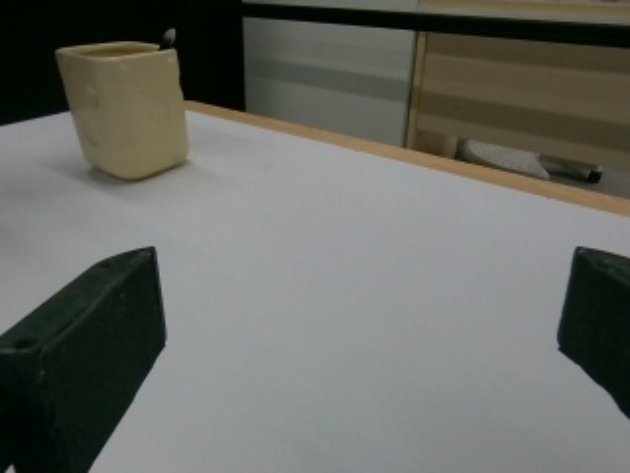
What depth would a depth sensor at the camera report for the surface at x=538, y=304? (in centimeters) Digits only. 25.4
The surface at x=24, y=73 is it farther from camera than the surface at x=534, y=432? yes
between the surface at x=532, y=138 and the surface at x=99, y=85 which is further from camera surface at x=532, y=138
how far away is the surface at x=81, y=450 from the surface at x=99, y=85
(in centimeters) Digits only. 35.8
